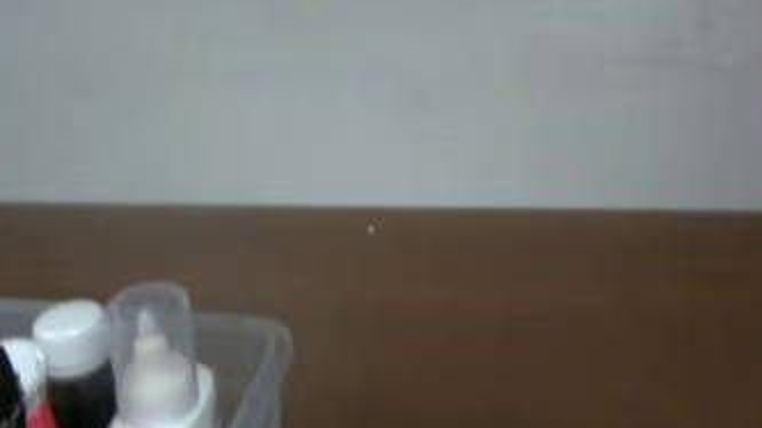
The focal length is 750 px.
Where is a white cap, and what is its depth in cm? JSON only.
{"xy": [72, 337], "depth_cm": 30.9}
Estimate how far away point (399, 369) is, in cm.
45.2
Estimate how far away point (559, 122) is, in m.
0.627
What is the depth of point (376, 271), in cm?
56.4
